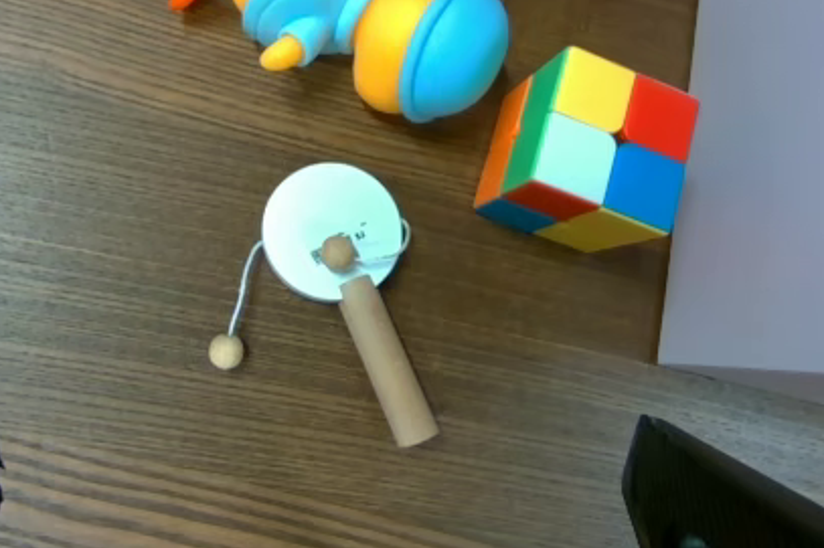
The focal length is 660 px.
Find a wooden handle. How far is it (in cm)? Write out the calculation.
Pixel: (409, 419)
Endpoints: (350, 280), (419, 441)
Size in pixels = √((419 - 350)² + (441 - 280)²) = 175 px
Actual size ≈ 5.8 cm
Depth = focal length × actual size / size in pixels = 660 × 5.8 / 175 = 21.9 cm
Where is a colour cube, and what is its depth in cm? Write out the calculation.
Pixel: (582, 178)
Endpoints: (499, 122), (681, 183)
Size in pixels = √((681 - 499)² + (183 - 122)²) = 192 px
Actual size ≈ 6.5 cm
Depth = focal length × actual size / size in pixels = 660 × 6.5 / 192 = 22.3 cm
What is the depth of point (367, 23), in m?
0.228
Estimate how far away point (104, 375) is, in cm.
22.4
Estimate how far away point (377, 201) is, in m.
0.238
